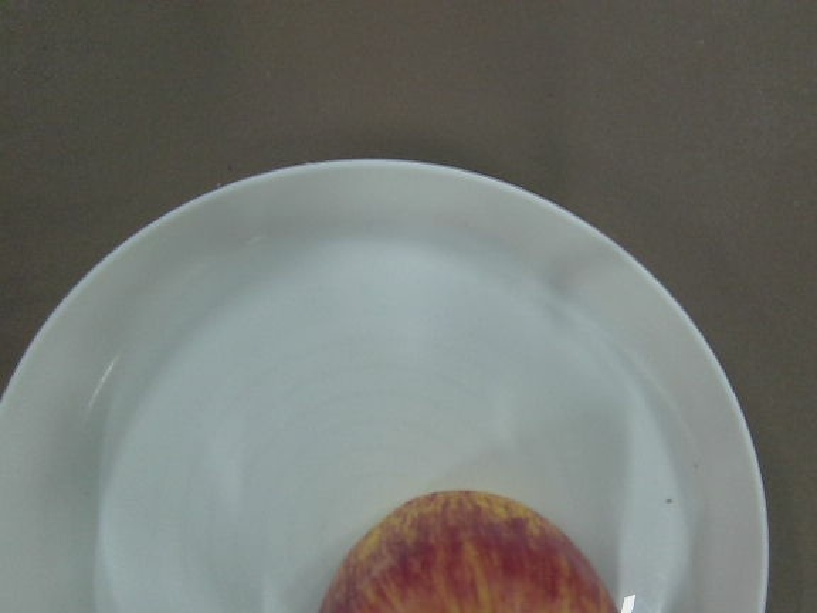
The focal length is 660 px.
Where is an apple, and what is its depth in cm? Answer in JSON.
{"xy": [464, 588], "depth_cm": 12.0}
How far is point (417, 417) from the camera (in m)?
0.17
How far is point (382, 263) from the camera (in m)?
0.17
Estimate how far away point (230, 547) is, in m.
0.17
